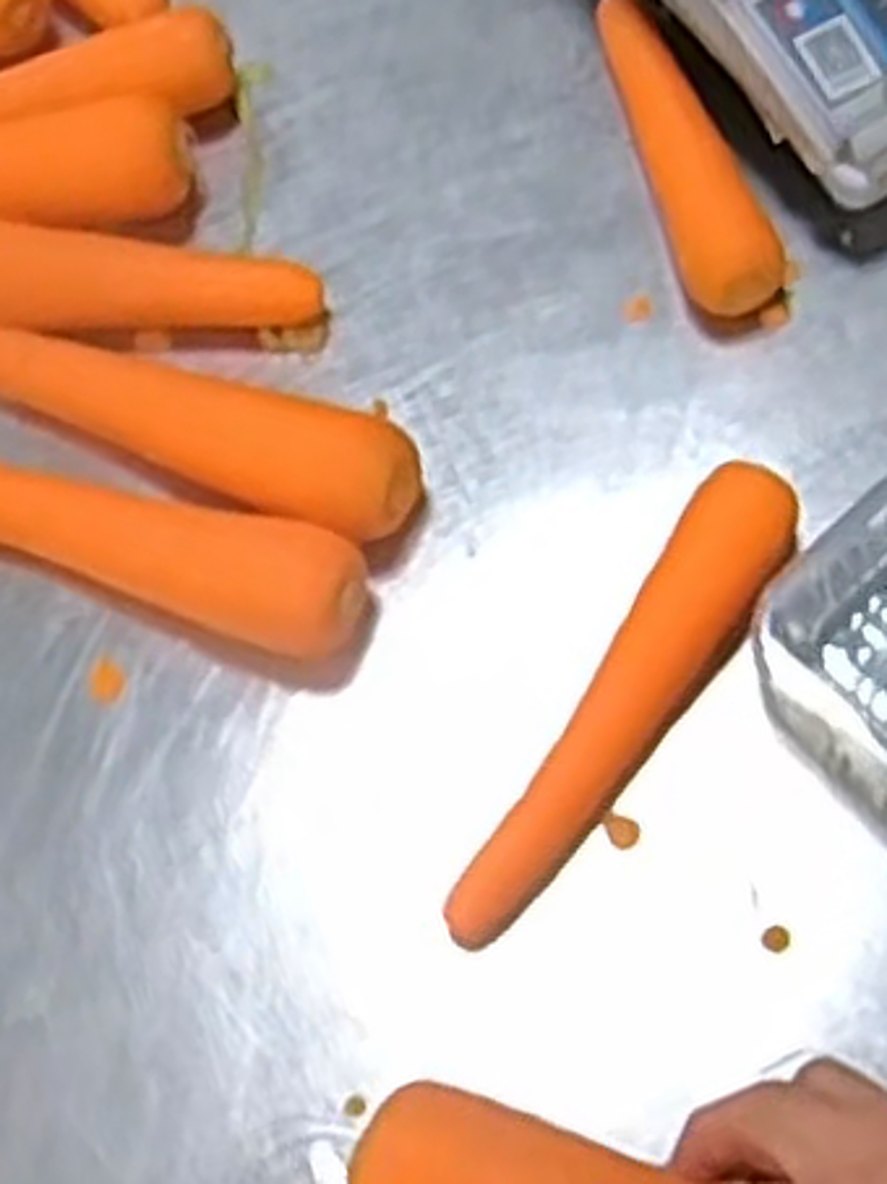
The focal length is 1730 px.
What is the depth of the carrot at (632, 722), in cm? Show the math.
Opposite edges: (771, 470), (478, 950)
Physical span ≈ 18.7 cm
Apparent span = sqrt((771 - 478)^2 + (950 - 470)^2) = 562 px
Distance from the camera = focal length * physical span / apparent span = 1730 * 18.7 / 562 = 57.6 cm
